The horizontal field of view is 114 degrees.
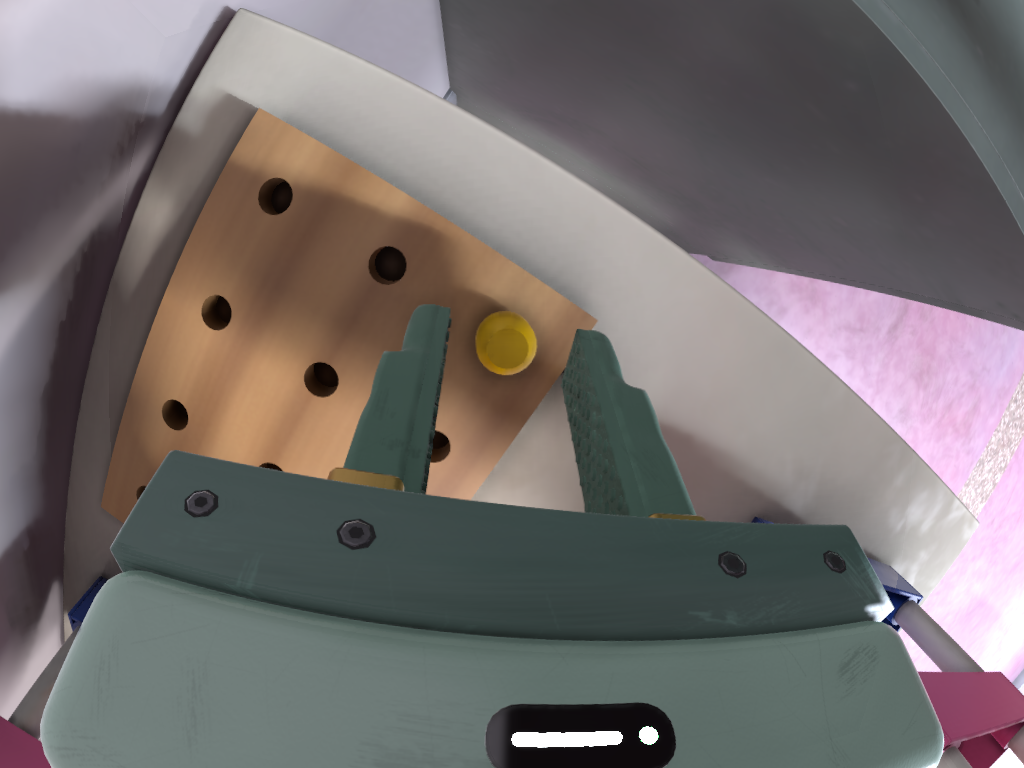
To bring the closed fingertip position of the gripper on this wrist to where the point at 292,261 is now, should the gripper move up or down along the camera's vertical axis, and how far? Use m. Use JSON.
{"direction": "up", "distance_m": 0.033}

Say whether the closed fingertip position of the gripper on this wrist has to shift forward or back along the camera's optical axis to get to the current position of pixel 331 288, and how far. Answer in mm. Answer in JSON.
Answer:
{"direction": "forward", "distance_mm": 23}

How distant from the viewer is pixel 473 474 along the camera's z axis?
201 mm

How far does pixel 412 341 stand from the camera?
12.4 centimetres

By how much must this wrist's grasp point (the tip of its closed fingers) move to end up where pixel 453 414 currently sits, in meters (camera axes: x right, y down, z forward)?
(-0.021, 0.023, 0.040)

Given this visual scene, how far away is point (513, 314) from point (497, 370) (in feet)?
0.07

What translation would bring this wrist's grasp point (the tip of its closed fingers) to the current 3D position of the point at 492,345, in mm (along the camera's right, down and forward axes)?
(-5, -2, 18)

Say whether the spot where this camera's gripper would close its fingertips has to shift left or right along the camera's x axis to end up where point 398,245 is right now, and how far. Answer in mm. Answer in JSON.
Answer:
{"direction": "left", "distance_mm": 39}

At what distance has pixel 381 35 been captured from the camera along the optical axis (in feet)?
1.17

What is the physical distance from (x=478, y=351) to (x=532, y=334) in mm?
19

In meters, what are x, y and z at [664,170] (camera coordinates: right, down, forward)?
(0.189, -0.265, 0.581)

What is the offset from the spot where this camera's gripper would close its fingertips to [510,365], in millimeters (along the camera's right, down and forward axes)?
(1, 5, 21)

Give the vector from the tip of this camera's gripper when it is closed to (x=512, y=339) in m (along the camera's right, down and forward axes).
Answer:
(0.001, -0.004, 0.018)

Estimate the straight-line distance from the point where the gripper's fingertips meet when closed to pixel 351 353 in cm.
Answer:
6.5

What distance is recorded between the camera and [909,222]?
11.68 inches

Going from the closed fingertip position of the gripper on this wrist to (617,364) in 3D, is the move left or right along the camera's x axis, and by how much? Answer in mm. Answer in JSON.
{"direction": "right", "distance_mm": 29}

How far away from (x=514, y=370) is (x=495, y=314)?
21 mm

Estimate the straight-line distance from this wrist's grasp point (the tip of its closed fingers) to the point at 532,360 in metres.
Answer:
0.04

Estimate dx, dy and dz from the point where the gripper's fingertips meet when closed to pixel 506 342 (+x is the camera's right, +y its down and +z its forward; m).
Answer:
(-0.001, -0.003, 0.018)

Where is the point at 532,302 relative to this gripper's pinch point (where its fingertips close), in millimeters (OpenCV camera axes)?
(8, -18, 31)
